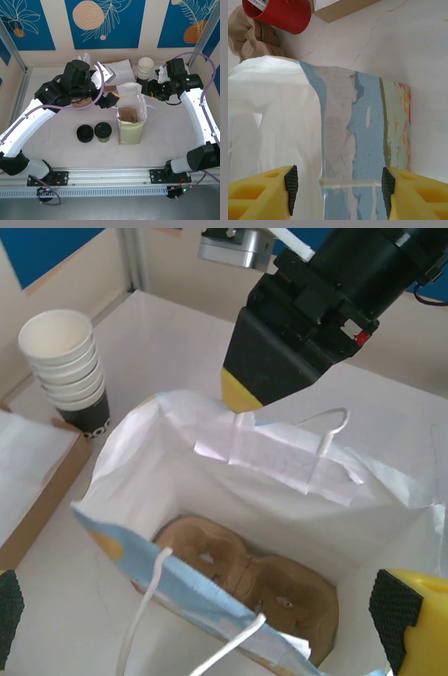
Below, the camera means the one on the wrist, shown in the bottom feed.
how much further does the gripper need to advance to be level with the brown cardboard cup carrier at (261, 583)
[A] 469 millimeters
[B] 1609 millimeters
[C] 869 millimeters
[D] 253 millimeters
[D] 253 millimeters
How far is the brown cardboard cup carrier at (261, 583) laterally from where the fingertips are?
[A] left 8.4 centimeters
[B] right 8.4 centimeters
[B] right 8.4 centimeters
